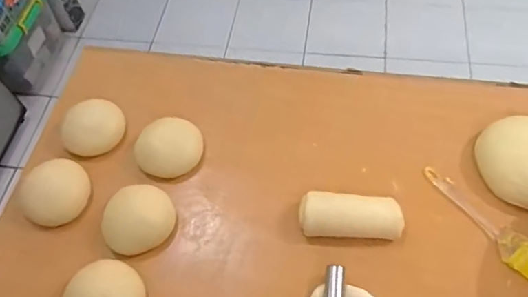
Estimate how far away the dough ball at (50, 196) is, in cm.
68.3
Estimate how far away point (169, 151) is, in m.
0.698
